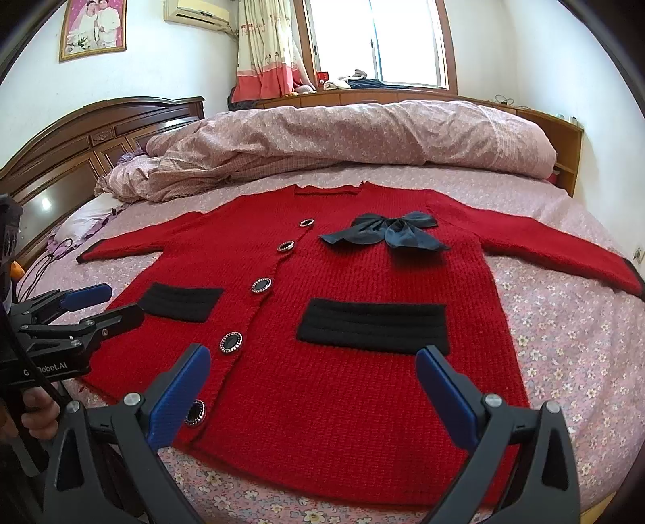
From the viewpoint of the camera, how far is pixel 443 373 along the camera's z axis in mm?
81

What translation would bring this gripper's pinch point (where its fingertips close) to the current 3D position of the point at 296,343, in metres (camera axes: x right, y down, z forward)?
(-0.013, 0.016, 0.055)

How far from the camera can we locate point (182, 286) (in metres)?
0.261

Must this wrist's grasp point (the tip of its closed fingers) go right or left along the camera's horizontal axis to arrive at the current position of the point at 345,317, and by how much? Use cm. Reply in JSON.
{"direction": "right", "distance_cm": 2.6}

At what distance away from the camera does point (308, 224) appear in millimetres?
340

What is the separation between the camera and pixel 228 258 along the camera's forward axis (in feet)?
0.967

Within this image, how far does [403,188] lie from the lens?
1.425ft

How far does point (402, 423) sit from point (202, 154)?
740mm

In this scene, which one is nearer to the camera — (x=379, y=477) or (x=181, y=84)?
(x=379, y=477)

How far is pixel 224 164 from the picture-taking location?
57.8 cm

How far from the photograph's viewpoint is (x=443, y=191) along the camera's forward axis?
406 mm

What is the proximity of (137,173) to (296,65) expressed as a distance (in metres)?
2.170

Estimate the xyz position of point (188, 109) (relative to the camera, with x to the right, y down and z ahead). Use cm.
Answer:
(-103.7, -139.2, 153.4)

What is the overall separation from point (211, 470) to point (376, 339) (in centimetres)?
15.2

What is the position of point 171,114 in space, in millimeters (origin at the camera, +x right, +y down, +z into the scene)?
(-1088, -1254, 1390)

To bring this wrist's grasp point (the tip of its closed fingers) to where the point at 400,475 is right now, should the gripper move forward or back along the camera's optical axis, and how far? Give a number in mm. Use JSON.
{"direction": "back", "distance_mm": 34}

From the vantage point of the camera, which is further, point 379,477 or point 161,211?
point 161,211

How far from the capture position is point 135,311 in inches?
5.80

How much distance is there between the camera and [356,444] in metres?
0.116

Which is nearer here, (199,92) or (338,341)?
(338,341)

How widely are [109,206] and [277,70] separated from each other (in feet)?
6.883

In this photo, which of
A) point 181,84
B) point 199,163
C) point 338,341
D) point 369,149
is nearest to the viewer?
point 338,341

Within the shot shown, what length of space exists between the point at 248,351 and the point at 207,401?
0.171 ft

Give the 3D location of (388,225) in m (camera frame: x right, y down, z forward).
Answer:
(0.098, -0.064, 0.302)

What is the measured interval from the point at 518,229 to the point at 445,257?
16.3cm

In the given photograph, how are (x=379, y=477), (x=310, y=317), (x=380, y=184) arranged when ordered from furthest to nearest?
(x=380, y=184)
(x=310, y=317)
(x=379, y=477)

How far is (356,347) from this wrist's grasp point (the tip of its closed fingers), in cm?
5.6
